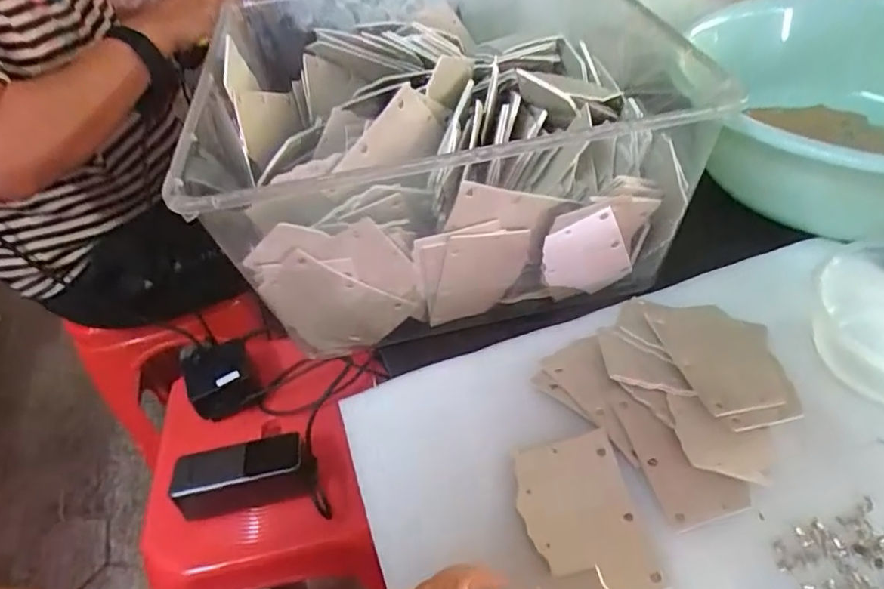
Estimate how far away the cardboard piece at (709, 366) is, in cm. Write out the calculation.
Edge pixels: (638, 301), (801, 414)
Physical span ≈ 11.6 cm
Apparent span = sqrt((801 - 638)^2 + (414 - 301)^2) = 198 px
Focal length ≈ 570 px
Distance from the camera = focal length * physical span / apparent span = 570 * 11.6 / 198 = 33.4 cm
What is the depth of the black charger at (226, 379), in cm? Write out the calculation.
Edge pixels: (203, 344), (230, 416)
Physical span ≈ 9.5 cm
Apparent span = sqrt((230 - 203)^2 + (416 - 344)^2) = 77 px
Distance from the camera = focal length * physical span / apparent span = 570 * 9.5 / 77 = 70.3 cm
